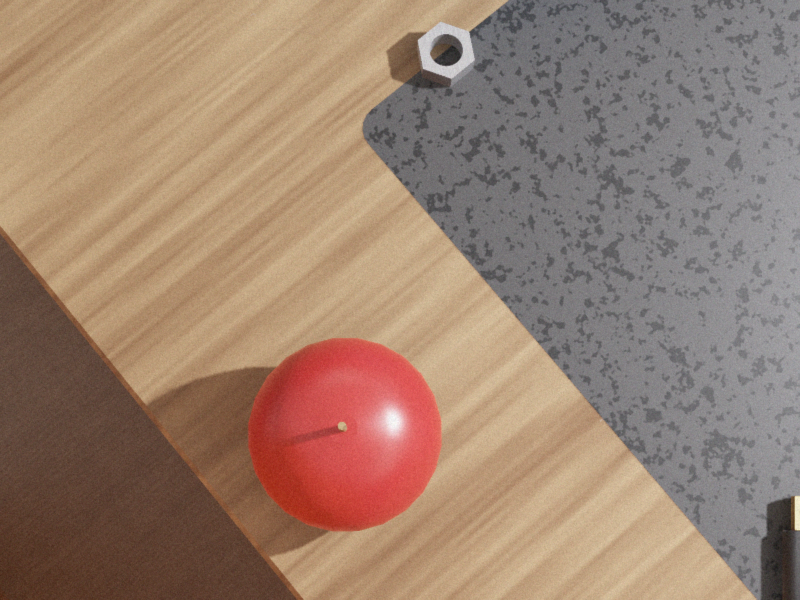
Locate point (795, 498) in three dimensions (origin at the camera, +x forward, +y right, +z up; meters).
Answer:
(0.476, 0.139, -0.070)

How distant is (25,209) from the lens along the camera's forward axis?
49.8 cm

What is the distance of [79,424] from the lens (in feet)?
3.723

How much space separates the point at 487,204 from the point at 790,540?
0.526 ft

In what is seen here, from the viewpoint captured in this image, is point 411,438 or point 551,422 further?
point 551,422

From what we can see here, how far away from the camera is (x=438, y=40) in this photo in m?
0.506

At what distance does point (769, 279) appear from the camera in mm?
498

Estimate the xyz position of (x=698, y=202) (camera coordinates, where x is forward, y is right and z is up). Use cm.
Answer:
(50.2, 11.0, 3.6)

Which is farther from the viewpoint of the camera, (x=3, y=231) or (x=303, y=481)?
(x=3, y=231)

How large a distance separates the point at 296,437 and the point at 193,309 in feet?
0.284

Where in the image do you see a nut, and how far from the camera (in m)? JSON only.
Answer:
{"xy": [453, 39], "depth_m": 0.504}

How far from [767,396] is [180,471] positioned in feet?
2.365

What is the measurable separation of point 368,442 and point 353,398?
15 millimetres

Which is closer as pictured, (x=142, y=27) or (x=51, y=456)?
(x=142, y=27)

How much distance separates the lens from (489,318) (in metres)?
0.494

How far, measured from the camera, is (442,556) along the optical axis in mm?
480

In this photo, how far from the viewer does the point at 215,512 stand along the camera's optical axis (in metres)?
1.124

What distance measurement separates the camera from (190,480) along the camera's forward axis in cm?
112.8
